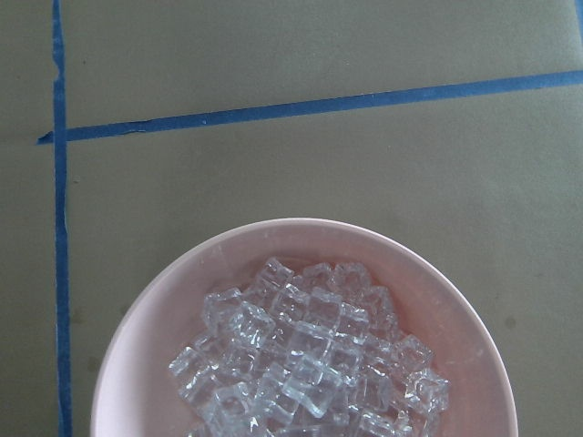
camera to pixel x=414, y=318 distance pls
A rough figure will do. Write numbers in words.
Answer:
Ten inches
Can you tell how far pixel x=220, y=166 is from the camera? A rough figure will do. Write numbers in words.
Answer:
Thirteen inches
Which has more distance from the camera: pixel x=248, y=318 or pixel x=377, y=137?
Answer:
Pixel x=377, y=137
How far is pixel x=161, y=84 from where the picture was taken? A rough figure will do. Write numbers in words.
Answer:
Thirteen inches
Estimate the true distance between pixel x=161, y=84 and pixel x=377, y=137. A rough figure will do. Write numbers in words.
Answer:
Seven inches
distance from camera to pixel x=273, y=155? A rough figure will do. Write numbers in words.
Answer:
Twelve inches
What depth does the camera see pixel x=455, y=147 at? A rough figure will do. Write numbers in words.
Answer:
Twelve inches
